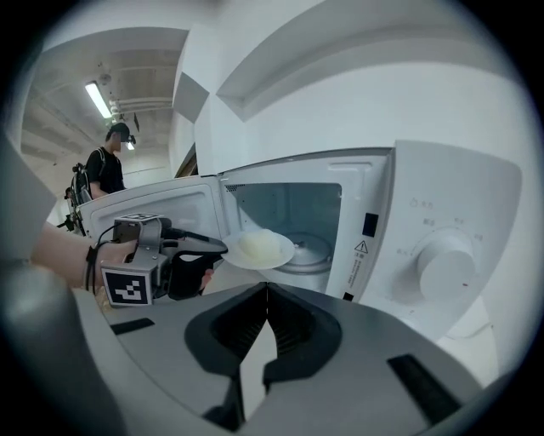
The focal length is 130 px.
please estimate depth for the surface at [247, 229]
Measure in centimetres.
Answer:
40.5 cm
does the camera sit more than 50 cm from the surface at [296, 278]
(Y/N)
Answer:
N
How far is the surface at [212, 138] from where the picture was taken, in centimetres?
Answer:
54.5 cm
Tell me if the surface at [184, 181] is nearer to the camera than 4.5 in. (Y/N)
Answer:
N
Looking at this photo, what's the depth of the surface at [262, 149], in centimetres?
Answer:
56.7 cm
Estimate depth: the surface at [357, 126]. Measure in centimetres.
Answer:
27.2 cm
